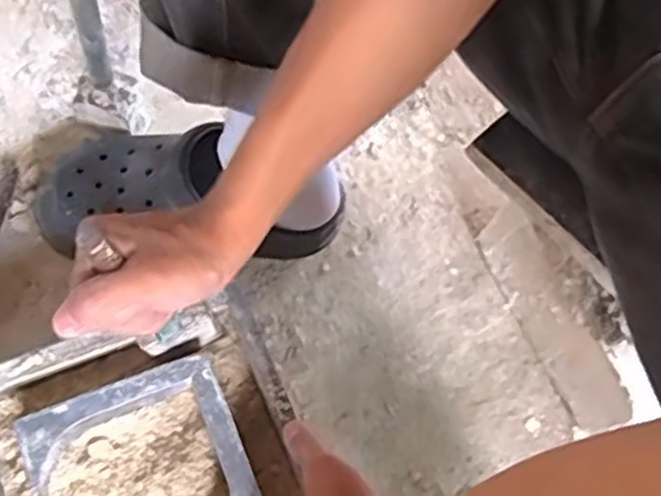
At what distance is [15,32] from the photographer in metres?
0.759

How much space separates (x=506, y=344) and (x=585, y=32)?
0.327 meters

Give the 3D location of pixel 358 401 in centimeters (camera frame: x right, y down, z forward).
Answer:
(2.3, 13.5, 66.6)

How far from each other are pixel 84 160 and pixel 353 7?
1.167ft

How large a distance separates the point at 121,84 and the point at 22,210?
6.05 inches

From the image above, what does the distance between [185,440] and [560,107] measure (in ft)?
1.109

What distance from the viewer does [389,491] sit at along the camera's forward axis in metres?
0.648

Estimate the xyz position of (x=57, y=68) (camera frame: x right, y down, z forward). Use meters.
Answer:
(-0.279, -0.184, 0.752)

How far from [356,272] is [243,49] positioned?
9.77 inches

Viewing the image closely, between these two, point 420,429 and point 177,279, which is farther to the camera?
point 420,429

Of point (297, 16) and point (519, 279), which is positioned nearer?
point (297, 16)

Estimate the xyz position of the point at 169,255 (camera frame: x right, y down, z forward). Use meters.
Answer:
(-0.086, 0.004, 0.396)

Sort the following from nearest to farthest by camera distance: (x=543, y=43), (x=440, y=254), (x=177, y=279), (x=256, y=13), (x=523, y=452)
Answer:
(x=177, y=279) < (x=543, y=43) < (x=256, y=13) < (x=523, y=452) < (x=440, y=254)

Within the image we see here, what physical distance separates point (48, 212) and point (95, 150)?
0.071m

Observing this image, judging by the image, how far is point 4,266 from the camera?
662 mm

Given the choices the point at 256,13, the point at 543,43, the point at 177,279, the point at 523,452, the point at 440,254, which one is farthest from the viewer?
the point at 440,254

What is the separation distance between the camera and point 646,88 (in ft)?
1.317

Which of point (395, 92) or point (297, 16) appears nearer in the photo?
point (395, 92)

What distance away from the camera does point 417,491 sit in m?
0.648

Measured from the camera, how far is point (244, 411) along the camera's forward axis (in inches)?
22.40

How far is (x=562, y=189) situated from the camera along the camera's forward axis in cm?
54.0

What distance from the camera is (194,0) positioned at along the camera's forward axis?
0.518m

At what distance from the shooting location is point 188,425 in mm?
555
